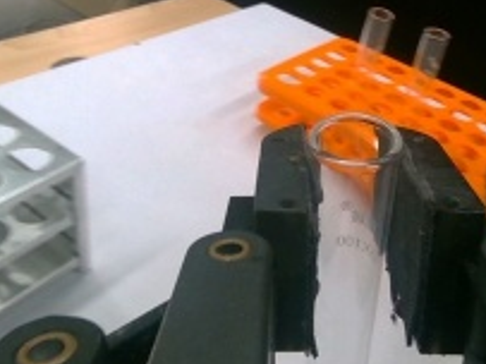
How far away does the point at x=228, y=46 sit from the point where this was shot? 51.6 cm
Guess how far the point at x=46, y=298 is from the lens. 27.3 cm
Is the point at x=243, y=276 further away from the camera than the point at x=391, y=326? Write 1 for yes and 0 for no. 0
